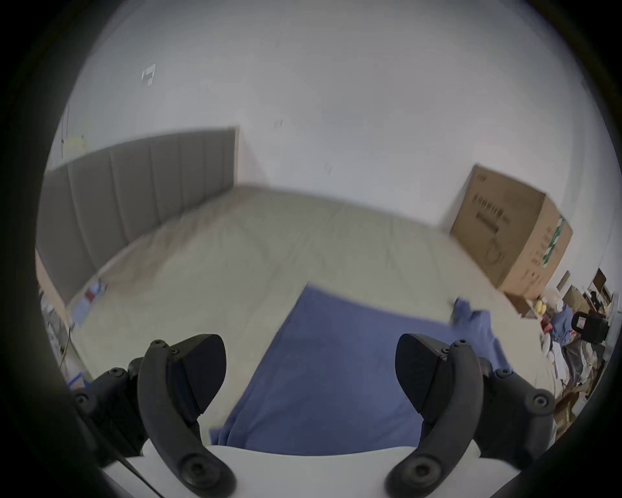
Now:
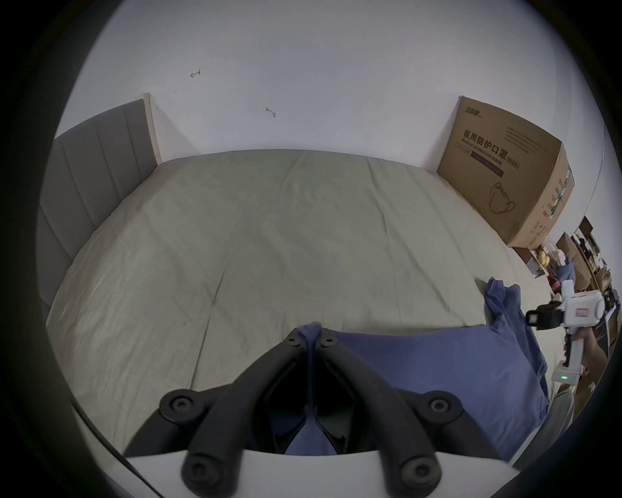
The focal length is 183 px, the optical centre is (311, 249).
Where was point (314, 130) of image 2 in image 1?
[356, 188]
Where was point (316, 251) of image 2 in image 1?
[343, 258]
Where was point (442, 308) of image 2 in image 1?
[413, 303]
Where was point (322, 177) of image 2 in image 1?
[355, 222]
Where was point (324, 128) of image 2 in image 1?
[364, 187]
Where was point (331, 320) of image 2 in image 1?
[344, 287]
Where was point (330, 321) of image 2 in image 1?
[343, 288]
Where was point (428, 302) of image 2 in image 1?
[403, 297]
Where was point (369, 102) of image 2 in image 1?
[399, 171]
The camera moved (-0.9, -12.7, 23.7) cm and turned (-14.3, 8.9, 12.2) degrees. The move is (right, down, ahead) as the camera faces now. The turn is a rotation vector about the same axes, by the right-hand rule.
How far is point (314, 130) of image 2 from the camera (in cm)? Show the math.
Match in image 1: (356, 188)
Lens distortion: too large to triangulate
Depth ≈ 69.8 cm
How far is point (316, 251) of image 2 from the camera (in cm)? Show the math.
Match in image 1: (343, 258)
Lens distortion: small
Corrected for the turn = (343, 258) rotated by (14.3, -8.9, -12.2) degrees = (311, 208)
Disparity in y = 208 - 251 = -43 px
Pixels from centre = 208 - 249 = -41 px
Depth = (focal length × move down - pixels from centre × move ahead) / disparity = (183 × (-12.7) - (-41) × 23.7) / (-43) = (-2324.1 - (-971.7)) / (-43) = -1352.4 / (-43) = 31.5 cm
